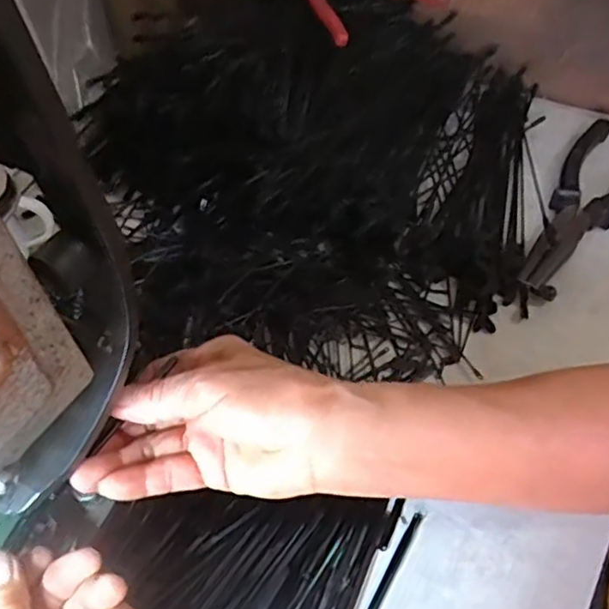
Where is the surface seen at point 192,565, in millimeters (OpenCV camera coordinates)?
(-57, 132, 310)

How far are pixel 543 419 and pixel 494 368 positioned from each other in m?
0.110

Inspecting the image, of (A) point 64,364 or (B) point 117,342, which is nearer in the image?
(A) point 64,364

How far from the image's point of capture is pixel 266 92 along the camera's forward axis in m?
0.413

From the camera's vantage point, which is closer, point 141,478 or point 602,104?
point 141,478

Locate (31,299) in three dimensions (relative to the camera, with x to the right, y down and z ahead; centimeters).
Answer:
(-8.0, -0.1, 18.1)

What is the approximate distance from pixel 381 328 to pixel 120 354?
0.187 metres

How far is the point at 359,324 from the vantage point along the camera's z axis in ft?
1.324

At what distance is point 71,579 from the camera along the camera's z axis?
246 mm

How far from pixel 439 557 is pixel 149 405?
16.4 cm

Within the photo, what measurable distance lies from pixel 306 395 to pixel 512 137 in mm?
334

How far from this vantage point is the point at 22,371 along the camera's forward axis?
7.15 inches

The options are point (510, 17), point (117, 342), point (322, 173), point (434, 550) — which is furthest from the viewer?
point (510, 17)

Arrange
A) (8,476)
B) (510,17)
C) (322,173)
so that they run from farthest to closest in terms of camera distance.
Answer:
(510,17), (322,173), (8,476)

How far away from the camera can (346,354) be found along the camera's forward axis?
0.393 metres

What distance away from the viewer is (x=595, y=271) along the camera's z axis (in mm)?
423

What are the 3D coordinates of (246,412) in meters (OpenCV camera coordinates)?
(-0.025, 0.046, 0.266)

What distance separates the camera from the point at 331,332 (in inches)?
15.70

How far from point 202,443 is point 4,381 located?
0.439 feet

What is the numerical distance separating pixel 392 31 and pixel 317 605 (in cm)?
43.0

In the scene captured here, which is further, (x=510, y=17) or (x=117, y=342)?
(x=510, y=17)

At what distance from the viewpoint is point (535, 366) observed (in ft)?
1.273

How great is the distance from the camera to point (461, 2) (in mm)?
523
